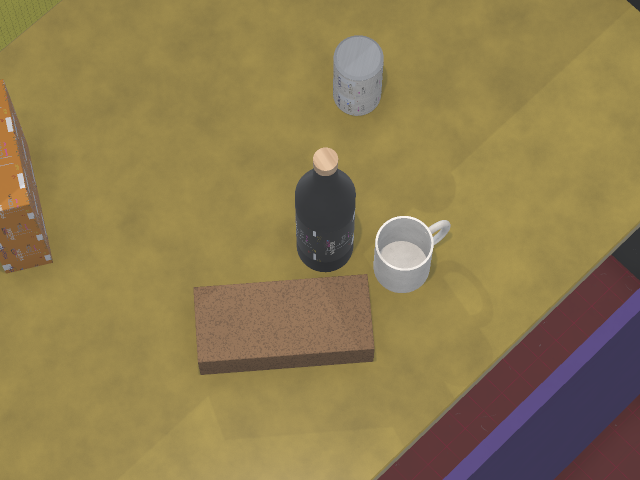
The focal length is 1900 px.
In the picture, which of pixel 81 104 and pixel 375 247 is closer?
pixel 375 247

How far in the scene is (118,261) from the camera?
99.44 inches

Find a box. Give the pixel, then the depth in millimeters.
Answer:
(283,324), 2434 millimeters

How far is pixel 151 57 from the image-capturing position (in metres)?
2.629

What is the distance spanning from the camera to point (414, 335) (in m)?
2.490

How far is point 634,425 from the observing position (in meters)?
3.273

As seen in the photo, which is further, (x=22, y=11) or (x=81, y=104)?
(x=22, y=11)

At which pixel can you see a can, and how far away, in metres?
[357, 75], 2.485 metres

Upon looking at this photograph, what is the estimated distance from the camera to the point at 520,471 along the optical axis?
269.8 cm

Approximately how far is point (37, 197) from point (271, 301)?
34.8cm

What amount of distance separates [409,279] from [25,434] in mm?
535

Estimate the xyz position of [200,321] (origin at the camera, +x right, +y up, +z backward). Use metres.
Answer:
(-0.153, -0.105, -2.435)

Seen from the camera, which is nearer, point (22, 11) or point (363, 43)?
point (363, 43)

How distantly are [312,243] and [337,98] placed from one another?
24.9 cm

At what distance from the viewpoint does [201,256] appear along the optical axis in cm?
252.8

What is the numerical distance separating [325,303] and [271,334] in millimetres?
81

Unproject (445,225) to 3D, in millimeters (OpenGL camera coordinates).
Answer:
(163, 19, -2466)

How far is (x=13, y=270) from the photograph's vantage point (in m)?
2.515

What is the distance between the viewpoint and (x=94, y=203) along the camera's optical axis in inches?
100.56
